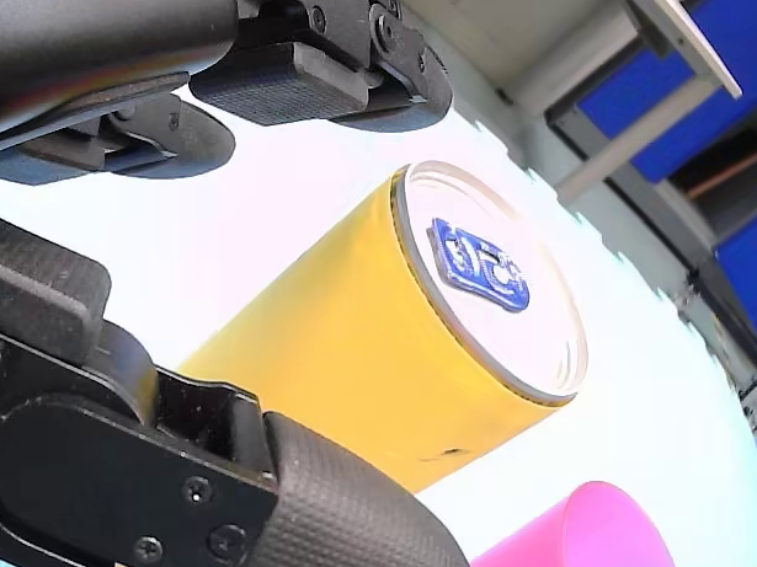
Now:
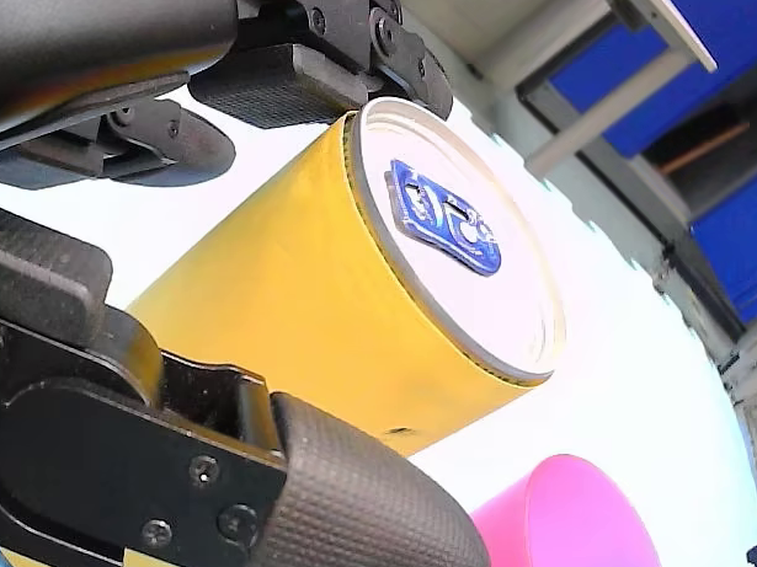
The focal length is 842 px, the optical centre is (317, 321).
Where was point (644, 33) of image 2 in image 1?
[670, 59]
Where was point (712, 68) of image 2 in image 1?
[737, 94]
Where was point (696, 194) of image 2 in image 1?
[721, 219]
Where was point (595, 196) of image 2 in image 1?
[621, 221]
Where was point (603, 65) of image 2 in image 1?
[631, 91]
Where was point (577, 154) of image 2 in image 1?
[605, 180]
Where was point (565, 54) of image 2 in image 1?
[593, 80]
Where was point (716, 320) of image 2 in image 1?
[739, 344]
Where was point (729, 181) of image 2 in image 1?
[753, 206]
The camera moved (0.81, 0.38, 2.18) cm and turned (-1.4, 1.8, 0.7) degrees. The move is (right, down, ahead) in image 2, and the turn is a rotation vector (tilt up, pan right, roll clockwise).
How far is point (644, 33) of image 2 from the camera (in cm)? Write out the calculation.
Match in image 1: (670, 59)
Lens distortion: too large to triangulate
Depth by eye ≈ 228.4 cm
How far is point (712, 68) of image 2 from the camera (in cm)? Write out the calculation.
Match in image 1: (737, 94)
Lens distortion: too large to triangulate
Depth by eye ≈ 155.9 cm
